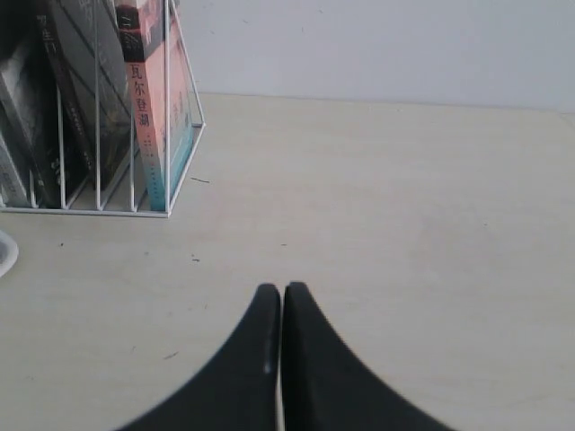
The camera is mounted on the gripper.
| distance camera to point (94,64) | 0.441 meters |
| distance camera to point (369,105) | 0.654 meters |
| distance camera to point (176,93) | 0.452 meters |
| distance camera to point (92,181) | 0.451 meters |
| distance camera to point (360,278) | 0.370 meters |
